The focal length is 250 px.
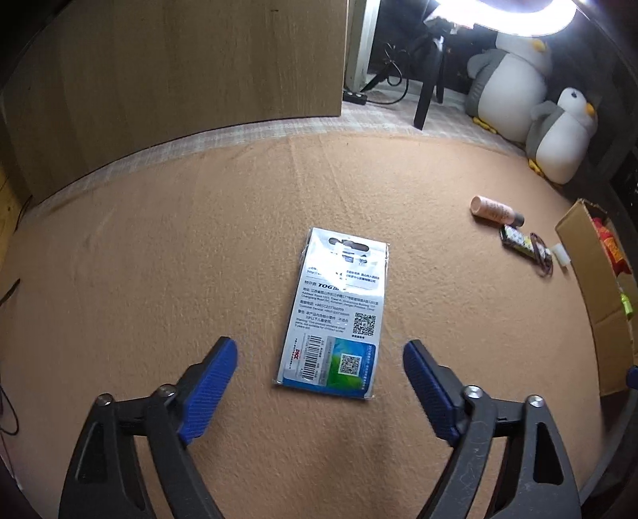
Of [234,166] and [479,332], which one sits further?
[234,166]

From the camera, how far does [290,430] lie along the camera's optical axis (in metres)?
0.119

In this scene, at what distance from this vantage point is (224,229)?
7.08 inches

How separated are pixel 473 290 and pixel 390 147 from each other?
7.11 inches

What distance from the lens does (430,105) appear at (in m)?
0.351

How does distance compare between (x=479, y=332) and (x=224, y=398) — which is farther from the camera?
(x=479, y=332)

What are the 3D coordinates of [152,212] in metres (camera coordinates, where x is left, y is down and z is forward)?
(0.157, -0.055, 0.184)

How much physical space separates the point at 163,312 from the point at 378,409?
0.507 feet

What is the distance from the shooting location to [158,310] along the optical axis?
0.145m

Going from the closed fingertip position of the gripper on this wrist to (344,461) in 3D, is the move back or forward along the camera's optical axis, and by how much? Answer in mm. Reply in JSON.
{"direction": "back", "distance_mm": 19}

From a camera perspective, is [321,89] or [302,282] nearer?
[302,282]

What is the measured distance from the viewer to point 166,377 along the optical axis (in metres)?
0.125

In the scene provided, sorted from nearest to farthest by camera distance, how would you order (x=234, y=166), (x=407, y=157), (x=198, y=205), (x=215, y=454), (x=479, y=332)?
(x=215, y=454) → (x=479, y=332) → (x=198, y=205) → (x=234, y=166) → (x=407, y=157)

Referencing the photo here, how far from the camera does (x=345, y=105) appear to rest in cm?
30.2

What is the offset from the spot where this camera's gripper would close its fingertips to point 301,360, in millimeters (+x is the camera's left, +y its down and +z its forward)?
(11, 16, 5)

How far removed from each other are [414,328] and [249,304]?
110 millimetres

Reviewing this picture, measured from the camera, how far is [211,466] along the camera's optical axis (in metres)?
0.102

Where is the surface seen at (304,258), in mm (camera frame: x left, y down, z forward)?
(11, -9, 167)

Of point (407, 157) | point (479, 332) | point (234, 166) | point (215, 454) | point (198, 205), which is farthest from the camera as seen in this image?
point (407, 157)

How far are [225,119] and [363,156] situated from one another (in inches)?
7.04

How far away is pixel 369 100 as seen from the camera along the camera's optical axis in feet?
1.021

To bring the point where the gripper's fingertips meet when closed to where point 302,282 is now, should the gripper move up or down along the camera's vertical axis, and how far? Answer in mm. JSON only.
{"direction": "up", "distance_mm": 28}

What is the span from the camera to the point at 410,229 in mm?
192

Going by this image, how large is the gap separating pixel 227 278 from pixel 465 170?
11.36 inches

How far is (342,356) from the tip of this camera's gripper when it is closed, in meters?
0.020

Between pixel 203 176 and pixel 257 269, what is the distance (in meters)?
0.123

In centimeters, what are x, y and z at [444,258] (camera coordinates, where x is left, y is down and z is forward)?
(-10.0, -1.1, 18.1)
